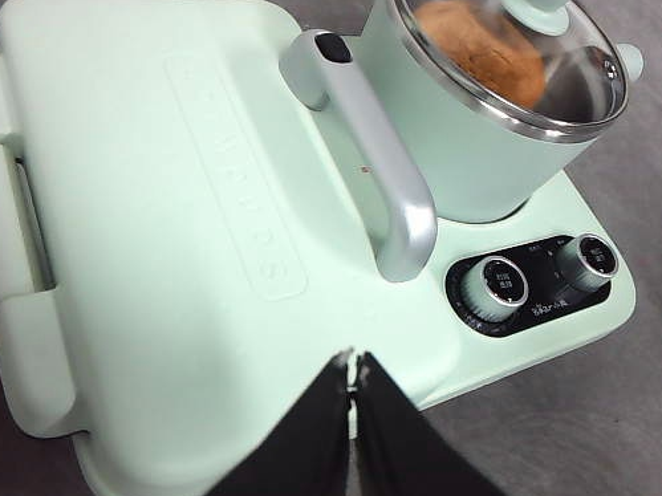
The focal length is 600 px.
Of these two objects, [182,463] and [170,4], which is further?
[170,4]

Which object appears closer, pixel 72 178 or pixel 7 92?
pixel 72 178

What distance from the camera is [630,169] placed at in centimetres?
57.9

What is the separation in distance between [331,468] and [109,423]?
0.151m

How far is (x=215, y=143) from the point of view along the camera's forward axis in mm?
299

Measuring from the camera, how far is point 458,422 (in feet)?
1.199

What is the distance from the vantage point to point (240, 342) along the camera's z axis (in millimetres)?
248

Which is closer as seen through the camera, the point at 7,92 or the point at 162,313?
the point at 162,313

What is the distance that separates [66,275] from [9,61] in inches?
4.60

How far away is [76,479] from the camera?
11.10 inches

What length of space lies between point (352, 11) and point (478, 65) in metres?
0.237

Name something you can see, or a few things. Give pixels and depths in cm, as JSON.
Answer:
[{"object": "hinged grill plate", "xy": [169, 230], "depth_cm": 26.3}, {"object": "lid", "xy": [508, 32], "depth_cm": 33.9}]

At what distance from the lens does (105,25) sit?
314mm

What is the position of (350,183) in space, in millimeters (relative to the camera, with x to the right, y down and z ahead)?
(10, -33, 306)

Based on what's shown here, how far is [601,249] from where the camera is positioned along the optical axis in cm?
38.3

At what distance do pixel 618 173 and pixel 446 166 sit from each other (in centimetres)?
31.0

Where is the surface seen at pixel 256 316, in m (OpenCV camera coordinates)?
(-0.031, 0.029, 0.256)

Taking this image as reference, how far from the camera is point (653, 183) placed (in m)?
0.580
